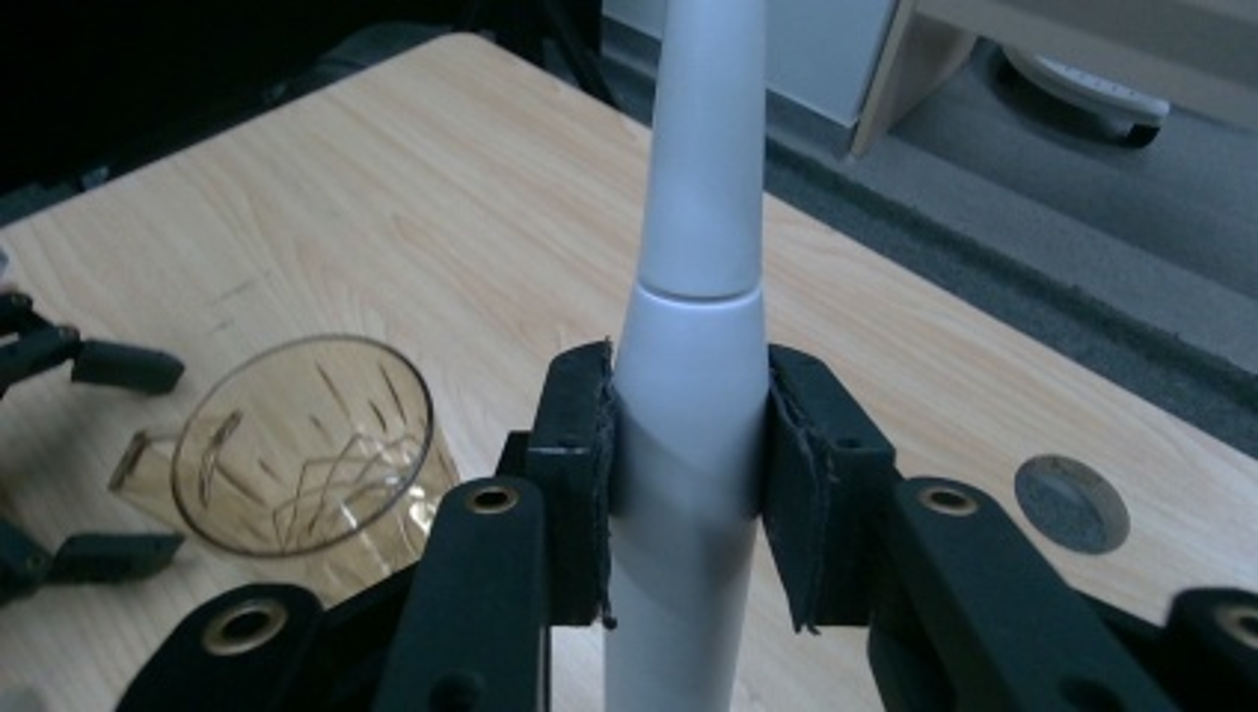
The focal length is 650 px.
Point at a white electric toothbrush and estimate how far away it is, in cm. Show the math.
Location: (692, 354)
Edge pixels: (619, 353), (767, 358)
Size in the image = sqrt((767 - 619)**2 + (358 - 353)**2) = 148 px
Actual size ~ 2.0 cm
Depth = focal length * actual size / size in the image = 650 * 2.0 / 148 = 8.8 cm
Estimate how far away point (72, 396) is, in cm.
31.9
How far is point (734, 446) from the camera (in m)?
0.090
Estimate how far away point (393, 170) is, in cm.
42.7
